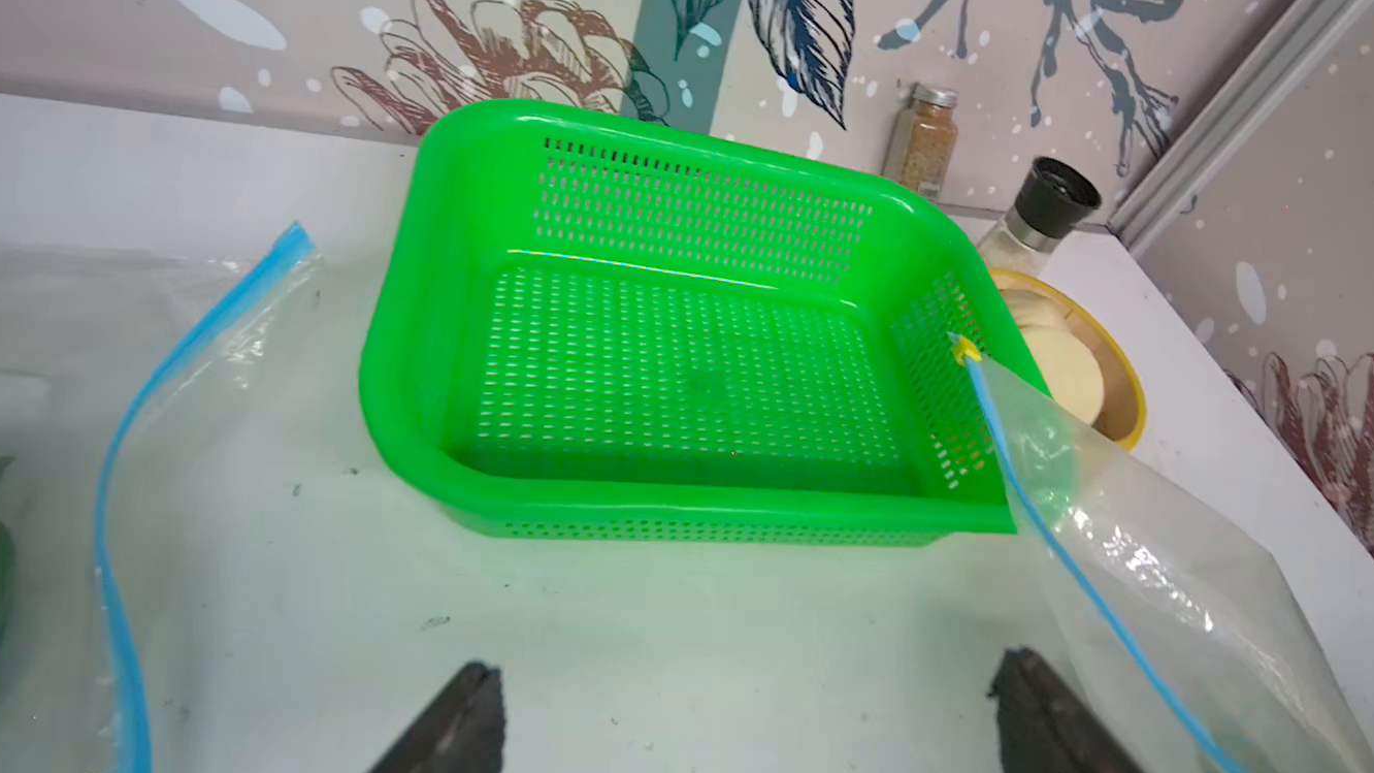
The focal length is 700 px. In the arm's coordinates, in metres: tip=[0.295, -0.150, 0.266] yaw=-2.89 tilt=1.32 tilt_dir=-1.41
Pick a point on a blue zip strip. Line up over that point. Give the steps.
Blue zip strip: at (129, 728)
Spot straight below the gripper: below the image
Error right in the image: about -0.145 m
Error up in the image: about 0.048 m
Image right, in the arm's axes = (cos(yaw), sin(yaw)) = (cos(-2.89), sin(-2.89)) = (-0.969, -0.249)
Image up, in the arm's axes = (-sin(yaw), cos(yaw)) = (0.249, -0.969)
Move = error right * image right + error up * image up = -0.145 * (-0.969, -0.249) + 0.048 * (0.249, -0.969) = (0.152, -0.010) m
Goal = tip + move = (0.295, -0.150) + (0.152, -0.010) = (0.447, -0.160) m
Distance to move = sqrt(0.152^2 + (-0.010)^2) = 0.152 m
Lined up already (within 0.02 m)? 0.152 >= 0.02, so no
